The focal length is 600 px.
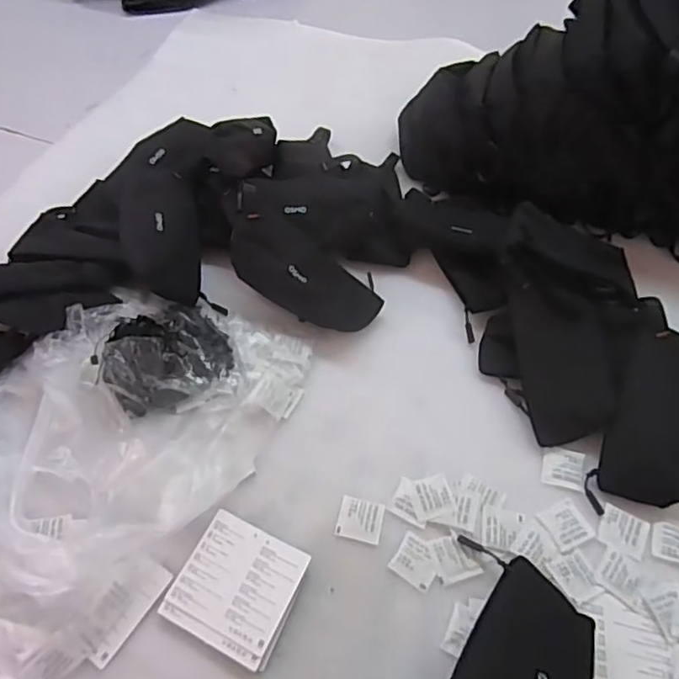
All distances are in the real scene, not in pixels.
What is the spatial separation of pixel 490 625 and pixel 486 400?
237 mm

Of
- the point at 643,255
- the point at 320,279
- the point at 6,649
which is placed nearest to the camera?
the point at 6,649

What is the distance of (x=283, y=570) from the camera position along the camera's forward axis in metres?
0.555

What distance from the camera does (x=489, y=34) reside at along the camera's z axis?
3.504 ft

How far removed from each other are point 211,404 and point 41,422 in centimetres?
16.9

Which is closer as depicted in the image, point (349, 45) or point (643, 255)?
point (643, 255)

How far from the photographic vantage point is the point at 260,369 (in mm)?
677

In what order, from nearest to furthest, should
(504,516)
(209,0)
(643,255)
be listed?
(504,516) → (643,255) → (209,0)

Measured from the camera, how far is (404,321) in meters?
0.734

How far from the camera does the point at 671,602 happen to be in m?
0.558

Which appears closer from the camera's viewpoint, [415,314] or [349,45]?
[415,314]

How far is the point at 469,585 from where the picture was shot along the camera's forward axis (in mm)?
565

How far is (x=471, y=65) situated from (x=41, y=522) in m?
0.790

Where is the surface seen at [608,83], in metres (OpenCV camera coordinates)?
(0.302, -0.289, 0.677)

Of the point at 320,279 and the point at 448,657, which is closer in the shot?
the point at 448,657

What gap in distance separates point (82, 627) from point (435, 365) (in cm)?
43.3

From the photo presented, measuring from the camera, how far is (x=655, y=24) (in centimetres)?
63.3

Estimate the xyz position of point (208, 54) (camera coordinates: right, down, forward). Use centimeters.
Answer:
(-25.1, -54.4, 110.4)

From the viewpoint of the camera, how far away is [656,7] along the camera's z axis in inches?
25.65

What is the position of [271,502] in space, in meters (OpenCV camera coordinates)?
(-0.068, 0.160, 0.603)

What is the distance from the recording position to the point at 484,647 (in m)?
0.497

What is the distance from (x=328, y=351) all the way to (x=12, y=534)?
1.196ft

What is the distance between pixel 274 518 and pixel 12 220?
593 mm
